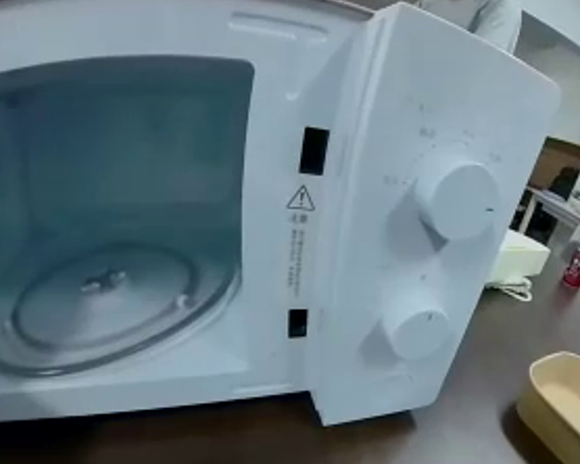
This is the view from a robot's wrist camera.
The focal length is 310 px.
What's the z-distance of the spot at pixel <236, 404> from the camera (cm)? 23.7 centimeters
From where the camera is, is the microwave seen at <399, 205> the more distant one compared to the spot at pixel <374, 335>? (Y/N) N
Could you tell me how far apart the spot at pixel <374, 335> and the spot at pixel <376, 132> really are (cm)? 10.7 centimeters
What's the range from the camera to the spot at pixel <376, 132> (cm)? 13.3 centimeters
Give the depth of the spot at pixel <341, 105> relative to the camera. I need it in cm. 15.4 centimeters
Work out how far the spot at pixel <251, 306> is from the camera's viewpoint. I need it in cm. 19.5 centimeters
